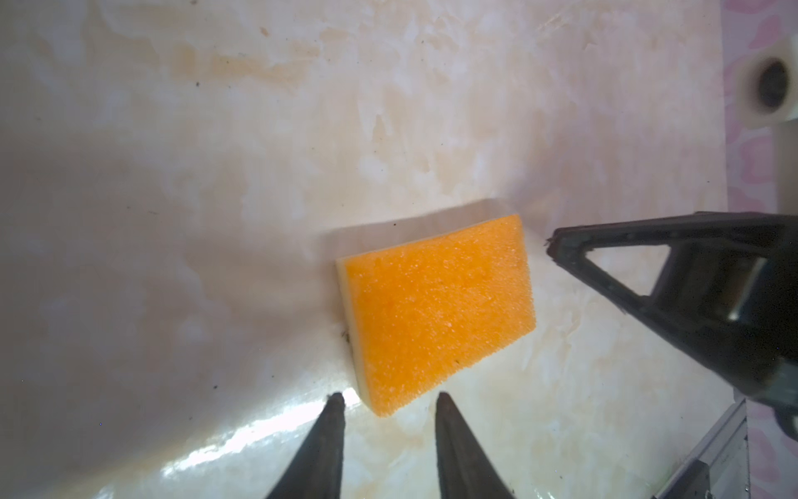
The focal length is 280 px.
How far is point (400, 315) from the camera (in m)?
0.13
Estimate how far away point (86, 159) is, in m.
0.10
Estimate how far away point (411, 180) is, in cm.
15.8
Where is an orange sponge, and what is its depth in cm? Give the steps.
Position in the image: (439, 295)
Edges: (422, 240), (456, 371)
Size in the image = sqrt((456 - 422)**2 + (371 - 240)**2) = 135 px
Actual size ~ 6.7 cm
Distance from the camera = focal length * actual size / size in the image = 280 * 6.7 / 135 = 13.9 cm
